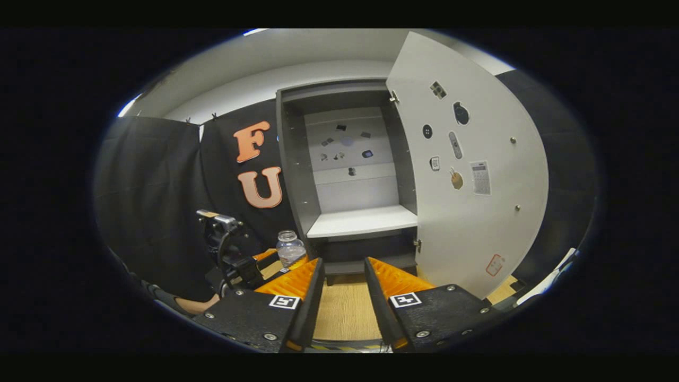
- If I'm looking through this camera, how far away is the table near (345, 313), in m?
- 0.424m from the camera.
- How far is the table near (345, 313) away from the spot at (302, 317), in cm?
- It comes to 52.1cm.
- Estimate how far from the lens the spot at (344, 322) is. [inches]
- 15.1in from the camera.
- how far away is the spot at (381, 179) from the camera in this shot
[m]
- About 0.776m from the camera.
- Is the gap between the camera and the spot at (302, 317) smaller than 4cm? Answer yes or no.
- no
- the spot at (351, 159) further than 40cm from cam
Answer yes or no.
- yes
